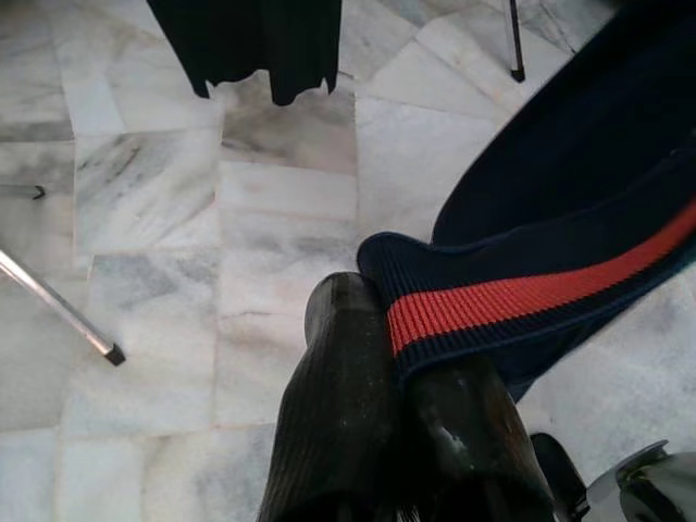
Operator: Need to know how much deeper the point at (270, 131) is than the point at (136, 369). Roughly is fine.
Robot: 0.20 metres
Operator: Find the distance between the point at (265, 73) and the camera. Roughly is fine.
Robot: 1.03 metres
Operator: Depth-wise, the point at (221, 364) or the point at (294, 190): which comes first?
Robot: The point at (221, 364)
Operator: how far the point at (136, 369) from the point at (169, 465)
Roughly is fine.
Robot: 0.17 metres
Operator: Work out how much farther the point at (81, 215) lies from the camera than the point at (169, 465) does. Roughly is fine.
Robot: 0.18 metres
